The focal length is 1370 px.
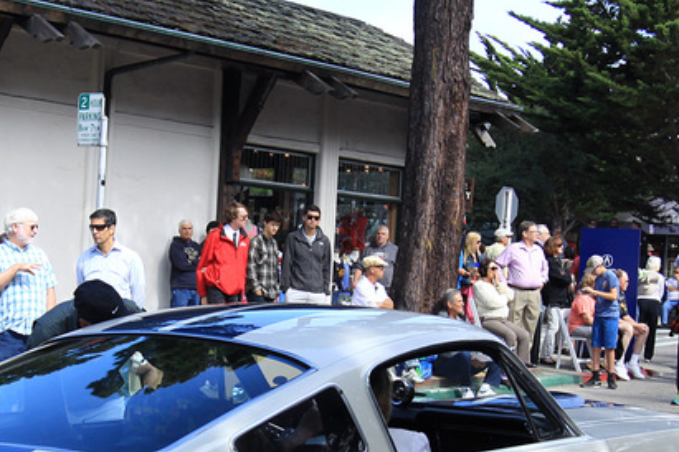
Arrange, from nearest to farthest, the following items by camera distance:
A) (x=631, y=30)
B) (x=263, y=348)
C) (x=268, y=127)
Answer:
(x=263, y=348) < (x=268, y=127) < (x=631, y=30)

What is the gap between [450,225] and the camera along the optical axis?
43.6 ft

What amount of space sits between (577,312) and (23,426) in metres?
14.8

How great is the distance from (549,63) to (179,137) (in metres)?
17.4

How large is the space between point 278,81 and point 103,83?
2760mm

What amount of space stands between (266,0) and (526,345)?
7.04 m

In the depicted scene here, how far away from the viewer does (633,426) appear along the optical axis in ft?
19.5

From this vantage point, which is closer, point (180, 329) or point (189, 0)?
point (180, 329)

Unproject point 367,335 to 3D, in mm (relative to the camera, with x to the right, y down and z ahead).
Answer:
(97, 385, 4809)

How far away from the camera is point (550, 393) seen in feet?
19.4

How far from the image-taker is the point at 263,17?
61.8 feet

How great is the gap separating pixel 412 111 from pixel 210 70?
200 inches

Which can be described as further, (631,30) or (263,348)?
(631,30)

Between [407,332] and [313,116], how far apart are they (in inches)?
580

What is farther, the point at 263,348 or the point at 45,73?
the point at 45,73

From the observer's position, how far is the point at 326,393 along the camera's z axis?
4.38 m

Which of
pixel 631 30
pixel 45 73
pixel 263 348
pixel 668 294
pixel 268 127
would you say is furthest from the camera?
pixel 631 30

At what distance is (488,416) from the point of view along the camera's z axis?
5.54 meters

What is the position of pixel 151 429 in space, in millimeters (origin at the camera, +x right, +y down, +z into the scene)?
(-573, 620, 4121)

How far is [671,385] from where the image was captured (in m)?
18.7

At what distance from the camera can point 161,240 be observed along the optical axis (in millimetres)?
17305

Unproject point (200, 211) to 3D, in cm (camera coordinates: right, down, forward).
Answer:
(-180, -18, 1778)

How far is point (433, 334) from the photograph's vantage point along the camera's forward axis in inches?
200
